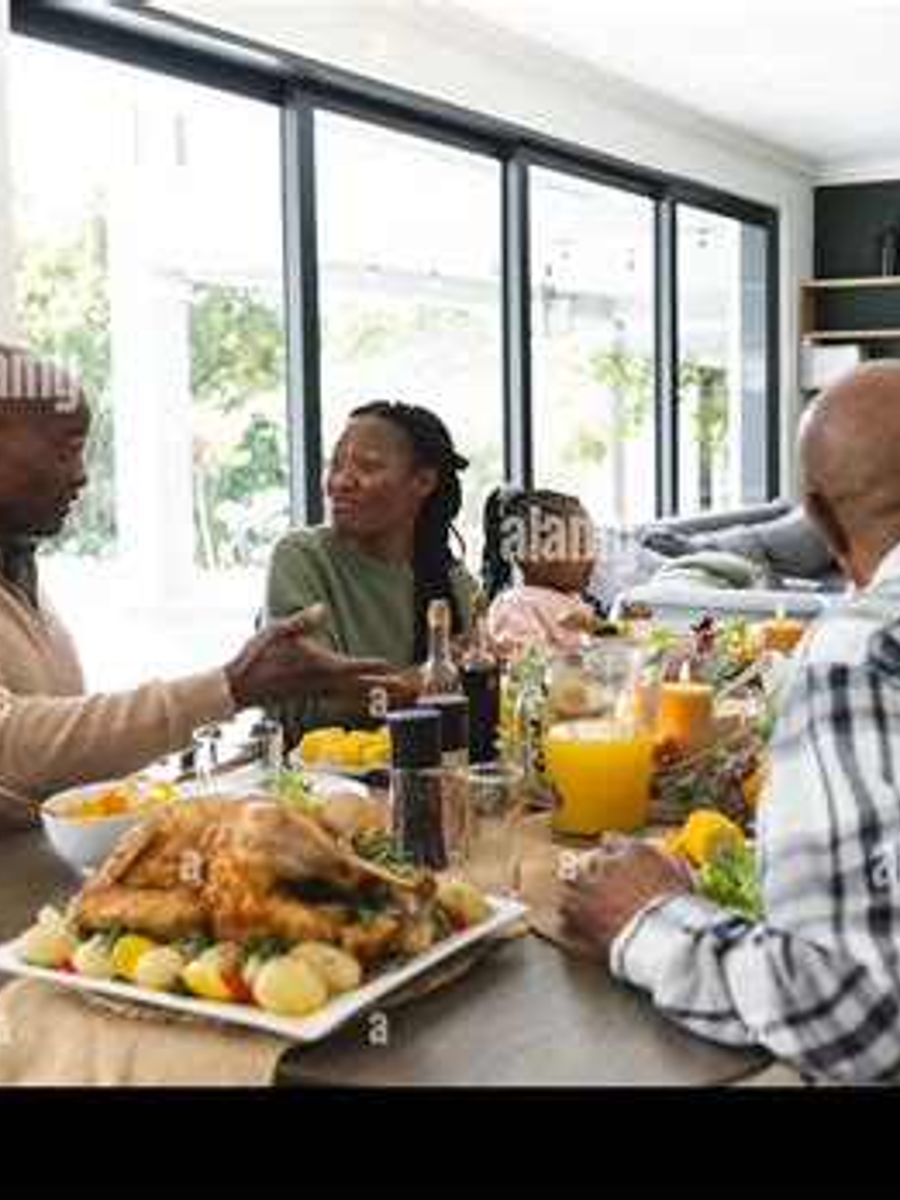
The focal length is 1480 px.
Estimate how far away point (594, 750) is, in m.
1.73
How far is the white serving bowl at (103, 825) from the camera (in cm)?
156.2
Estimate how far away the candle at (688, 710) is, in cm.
187.2
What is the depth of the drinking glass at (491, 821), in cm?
162.7
